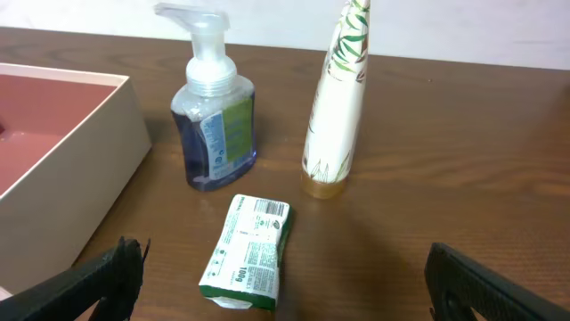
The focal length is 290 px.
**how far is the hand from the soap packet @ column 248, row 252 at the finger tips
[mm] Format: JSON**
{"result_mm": 130}

